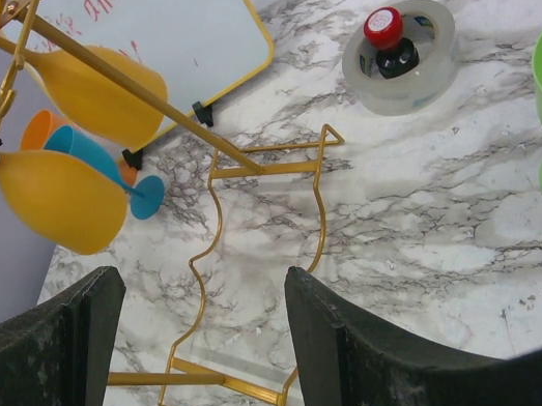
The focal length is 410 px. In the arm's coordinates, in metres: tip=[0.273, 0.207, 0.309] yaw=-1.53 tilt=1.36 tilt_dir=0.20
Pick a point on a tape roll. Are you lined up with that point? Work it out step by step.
Tape roll: at (428, 22)
Going straight down, the gripper lands at: (408, 355)
Offset right in the image ≈ 0.094 m
Offset up in the image ≈ 0.303 m
Image right, in the arm's axes = (cos(yaw), sin(yaw)) = (cos(-1.53), sin(-1.53)) = (0.041, -0.999)
Image up, in the arm's axes = (-sin(yaw), cos(yaw)) = (0.999, 0.041)
Move = offset right × image right + offset up × image up = 0.094 × (0.041, -0.999) + 0.303 × (0.999, 0.041) = (0.307, -0.081) m
Goal = tip + move = (0.273, 0.207) + (0.307, -0.081) = (0.580, 0.126) m
Length of the move = √(0.307² + (-0.081)²) = 0.318 m
Lined up (within 0.02 m)? 0.318 ≥ 0.02, so no
